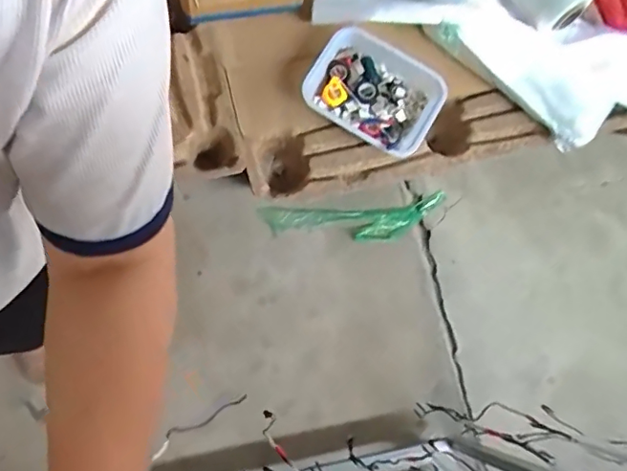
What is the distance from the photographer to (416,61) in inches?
54.06

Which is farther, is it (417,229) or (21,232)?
(417,229)

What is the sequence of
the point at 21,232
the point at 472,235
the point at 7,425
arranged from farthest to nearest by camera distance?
the point at 472,235 > the point at 7,425 > the point at 21,232

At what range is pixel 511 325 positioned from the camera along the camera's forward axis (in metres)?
1.542

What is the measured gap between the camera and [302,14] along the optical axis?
4.577 ft

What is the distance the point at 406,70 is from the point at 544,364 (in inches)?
34.88

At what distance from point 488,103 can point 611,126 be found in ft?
1.470

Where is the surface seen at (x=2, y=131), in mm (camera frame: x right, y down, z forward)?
(-158, -53, 262)

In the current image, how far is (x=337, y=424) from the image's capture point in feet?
4.349

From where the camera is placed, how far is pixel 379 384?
54.17 inches

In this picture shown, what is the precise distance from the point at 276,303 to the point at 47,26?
1233mm

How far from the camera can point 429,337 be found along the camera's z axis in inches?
55.75

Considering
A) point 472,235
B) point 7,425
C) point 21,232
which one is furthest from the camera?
point 472,235

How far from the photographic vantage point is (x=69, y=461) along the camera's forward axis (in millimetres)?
308

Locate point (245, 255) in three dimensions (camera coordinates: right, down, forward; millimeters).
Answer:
(-185, 53, 1429)

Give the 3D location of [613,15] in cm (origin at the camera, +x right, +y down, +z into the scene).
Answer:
(82.3, -60.4, 151.5)

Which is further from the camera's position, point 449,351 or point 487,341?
point 487,341

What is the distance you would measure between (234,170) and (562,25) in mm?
898

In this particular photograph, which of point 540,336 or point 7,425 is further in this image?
point 540,336

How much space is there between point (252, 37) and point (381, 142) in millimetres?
490

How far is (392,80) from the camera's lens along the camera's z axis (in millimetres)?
1390

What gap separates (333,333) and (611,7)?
1169mm

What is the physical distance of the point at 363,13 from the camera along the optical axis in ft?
4.591
